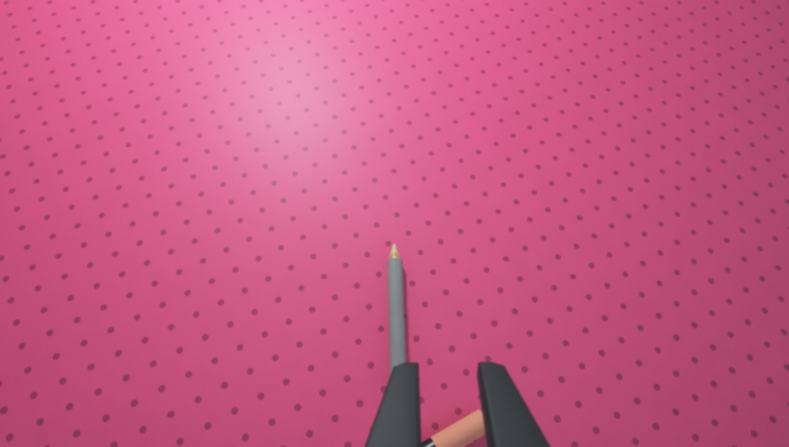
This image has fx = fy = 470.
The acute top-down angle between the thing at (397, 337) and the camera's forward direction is 6 deg.
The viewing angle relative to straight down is 26 deg.
